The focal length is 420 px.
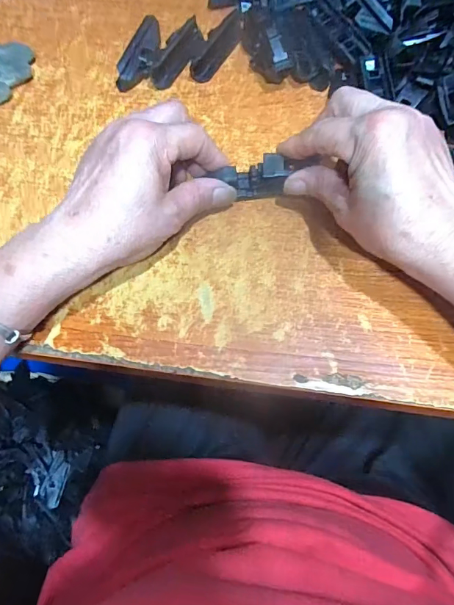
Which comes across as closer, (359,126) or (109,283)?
(359,126)

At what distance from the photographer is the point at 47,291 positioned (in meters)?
0.240

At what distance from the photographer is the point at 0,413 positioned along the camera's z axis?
0.775m

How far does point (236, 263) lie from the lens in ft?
0.986

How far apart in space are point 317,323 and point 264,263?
0.185 ft

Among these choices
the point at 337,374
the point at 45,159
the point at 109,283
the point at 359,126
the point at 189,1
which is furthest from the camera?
the point at 189,1

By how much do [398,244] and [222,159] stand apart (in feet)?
0.455

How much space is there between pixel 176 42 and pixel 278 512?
0.403 m

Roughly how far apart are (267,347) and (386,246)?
9.6cm

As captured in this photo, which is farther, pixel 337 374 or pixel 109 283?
pixel 109 283

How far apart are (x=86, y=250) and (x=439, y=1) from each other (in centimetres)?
35.0

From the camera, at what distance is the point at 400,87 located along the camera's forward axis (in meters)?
0.327

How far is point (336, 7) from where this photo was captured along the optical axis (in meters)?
0.362

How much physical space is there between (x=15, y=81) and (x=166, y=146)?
8.15 inches

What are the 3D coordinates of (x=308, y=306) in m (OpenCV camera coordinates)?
(0.055, 0.003, 0.286)

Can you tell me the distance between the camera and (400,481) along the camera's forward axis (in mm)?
398

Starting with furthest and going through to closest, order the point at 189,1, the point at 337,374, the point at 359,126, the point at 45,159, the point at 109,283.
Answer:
the point at 189,1 → the point at 45,159 → the point at 109,283 → the point at 337,374 → the point at 359,126

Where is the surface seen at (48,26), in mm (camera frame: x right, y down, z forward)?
(-168, -259, 399)

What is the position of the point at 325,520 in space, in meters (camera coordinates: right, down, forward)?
(0.079, 0.177, 0.344)

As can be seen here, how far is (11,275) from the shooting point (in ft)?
0.764

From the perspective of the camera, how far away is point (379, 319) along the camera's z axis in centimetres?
28.0

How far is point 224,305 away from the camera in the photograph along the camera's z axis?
0.289 metres

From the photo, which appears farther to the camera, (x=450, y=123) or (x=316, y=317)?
(x=450, y=123)
